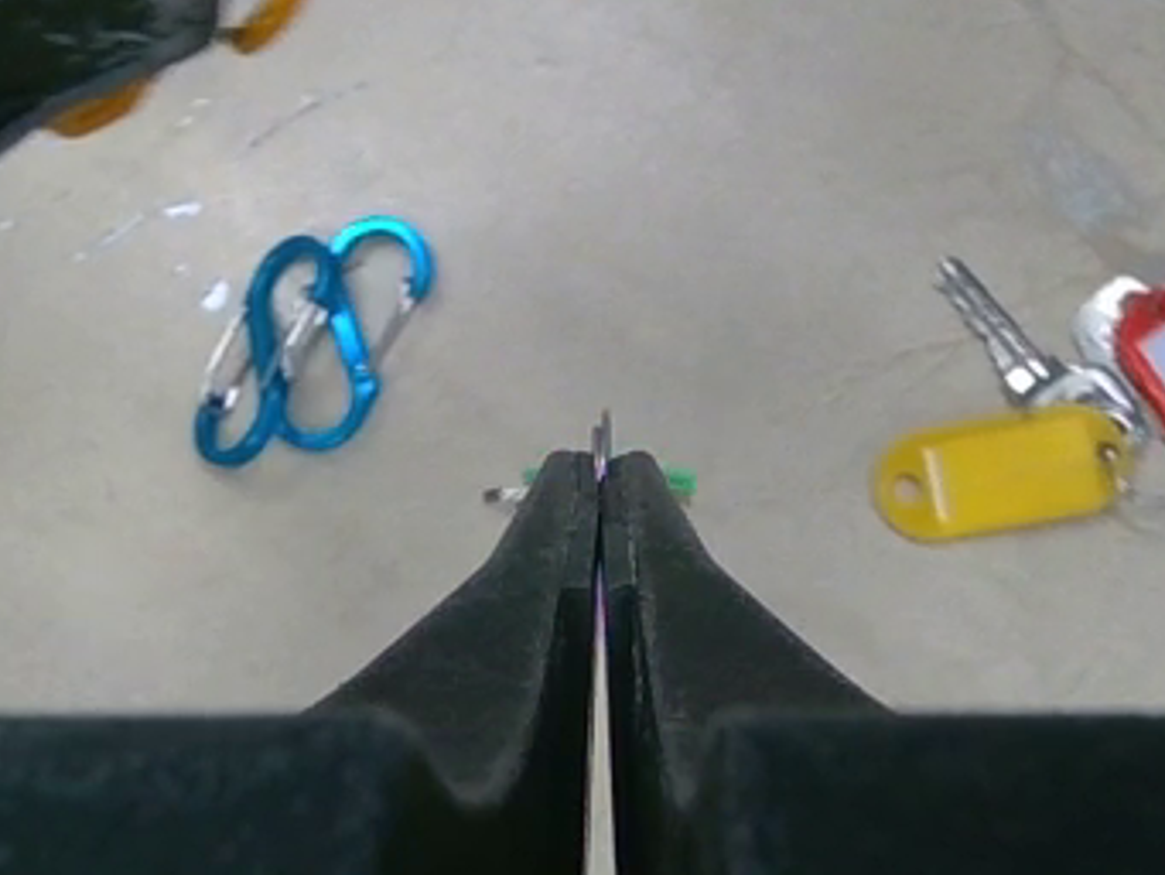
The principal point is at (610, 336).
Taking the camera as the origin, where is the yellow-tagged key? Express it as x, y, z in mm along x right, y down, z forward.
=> [83, 26, 263]
